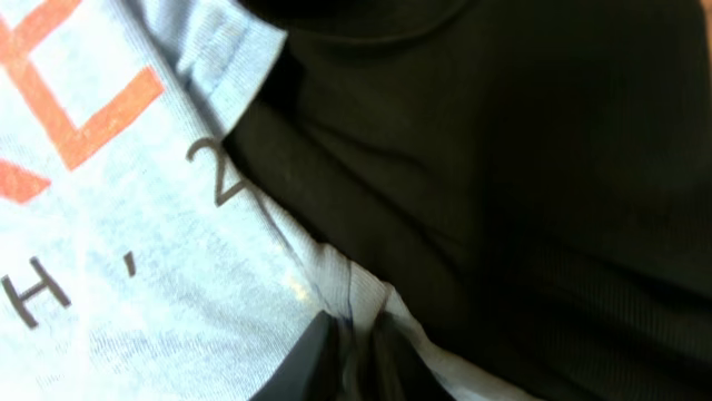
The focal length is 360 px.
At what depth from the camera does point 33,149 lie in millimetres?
89

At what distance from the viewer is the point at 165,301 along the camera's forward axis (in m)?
0.093

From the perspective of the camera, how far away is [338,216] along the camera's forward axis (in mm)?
90

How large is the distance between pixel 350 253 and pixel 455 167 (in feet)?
0.111

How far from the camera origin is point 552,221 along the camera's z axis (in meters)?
0.088

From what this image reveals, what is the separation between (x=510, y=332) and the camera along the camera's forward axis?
9.2 cm

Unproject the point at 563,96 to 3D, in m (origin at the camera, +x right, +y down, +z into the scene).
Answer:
(0.050, -0.024, 0.085)

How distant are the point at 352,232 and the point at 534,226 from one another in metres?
0.045

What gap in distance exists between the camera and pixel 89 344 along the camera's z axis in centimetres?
9.4

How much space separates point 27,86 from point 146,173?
0.116 ft

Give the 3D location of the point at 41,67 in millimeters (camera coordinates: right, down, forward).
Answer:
(-75, -32, 86)

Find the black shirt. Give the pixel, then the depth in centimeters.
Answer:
(512, 167), 8.9 centimeters

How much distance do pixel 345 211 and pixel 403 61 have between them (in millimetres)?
39

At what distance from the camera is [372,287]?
0.291 feet

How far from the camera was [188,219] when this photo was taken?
9.1 centimetres
